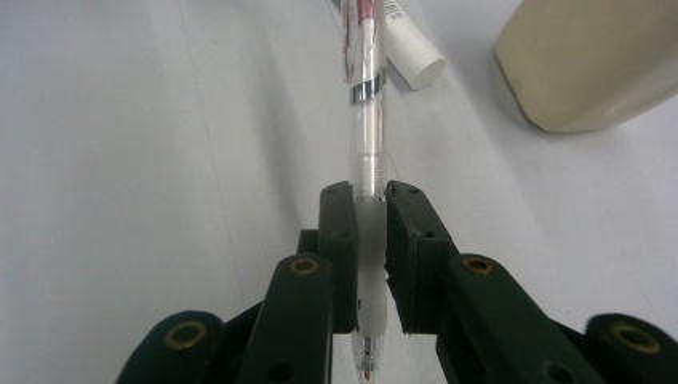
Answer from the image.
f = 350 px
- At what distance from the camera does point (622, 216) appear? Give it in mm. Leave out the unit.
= 204
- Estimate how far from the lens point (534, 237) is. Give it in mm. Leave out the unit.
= 189
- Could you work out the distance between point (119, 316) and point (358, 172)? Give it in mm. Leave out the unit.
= 124
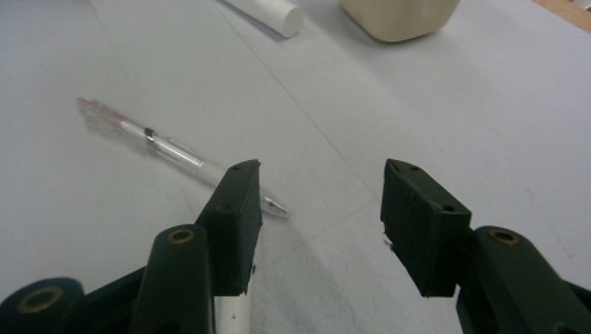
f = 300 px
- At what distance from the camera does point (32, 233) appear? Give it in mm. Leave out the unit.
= 148
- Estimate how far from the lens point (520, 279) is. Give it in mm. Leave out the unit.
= 55
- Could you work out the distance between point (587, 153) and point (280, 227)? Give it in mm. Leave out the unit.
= 218
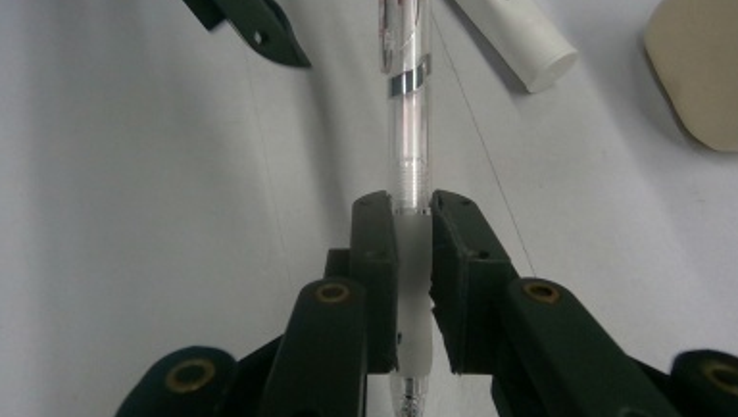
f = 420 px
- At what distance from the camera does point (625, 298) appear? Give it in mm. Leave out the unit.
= 163
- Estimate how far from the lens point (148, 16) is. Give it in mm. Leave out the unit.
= 189
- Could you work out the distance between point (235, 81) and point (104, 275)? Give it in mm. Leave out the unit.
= 93
